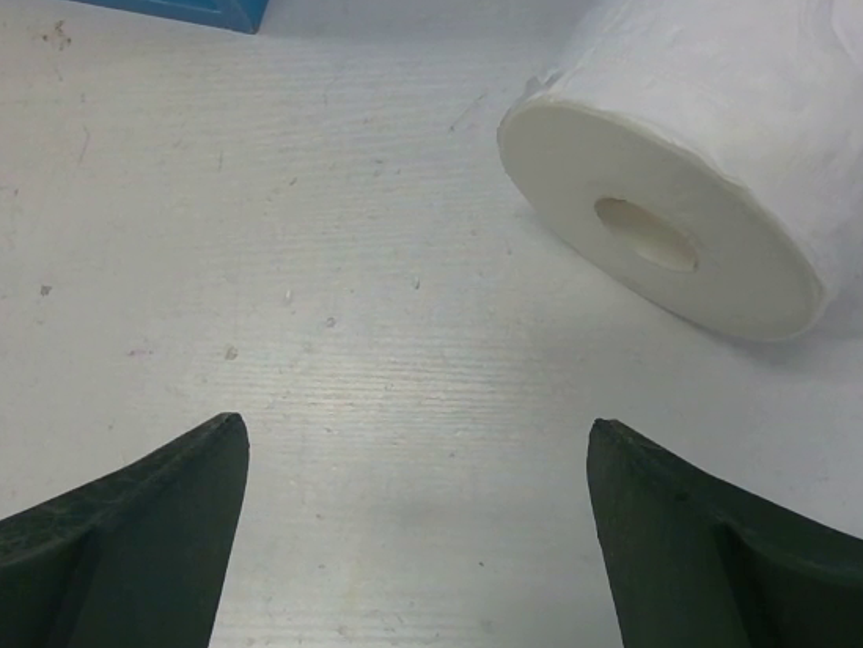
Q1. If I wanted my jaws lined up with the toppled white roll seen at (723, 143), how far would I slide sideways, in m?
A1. 0.071 m to the right

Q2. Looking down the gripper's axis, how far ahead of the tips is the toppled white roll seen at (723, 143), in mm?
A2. 54 mm

